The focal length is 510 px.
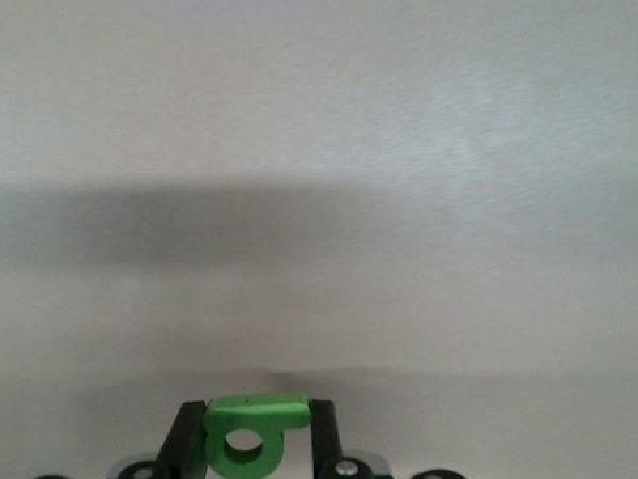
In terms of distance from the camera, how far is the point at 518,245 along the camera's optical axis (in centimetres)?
18.1

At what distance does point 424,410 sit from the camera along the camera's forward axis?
0.612 ft

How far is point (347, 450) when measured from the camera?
188 mm

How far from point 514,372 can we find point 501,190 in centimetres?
6.6

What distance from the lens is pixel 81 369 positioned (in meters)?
0.184

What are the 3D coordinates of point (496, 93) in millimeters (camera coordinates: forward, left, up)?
(175, -60, 50)

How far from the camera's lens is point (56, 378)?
0.605 ft

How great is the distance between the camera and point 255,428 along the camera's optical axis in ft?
0.478

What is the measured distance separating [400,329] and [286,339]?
0.041 m

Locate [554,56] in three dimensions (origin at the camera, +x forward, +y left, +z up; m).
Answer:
(0.174, -0.079, 0.061)

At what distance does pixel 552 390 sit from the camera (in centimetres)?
18.6

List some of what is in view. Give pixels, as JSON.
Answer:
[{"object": "chunky green letter", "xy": [250, 429]}]

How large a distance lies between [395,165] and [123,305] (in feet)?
0.361

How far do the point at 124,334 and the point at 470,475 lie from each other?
0.453 feet

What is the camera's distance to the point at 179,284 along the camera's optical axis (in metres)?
0.181
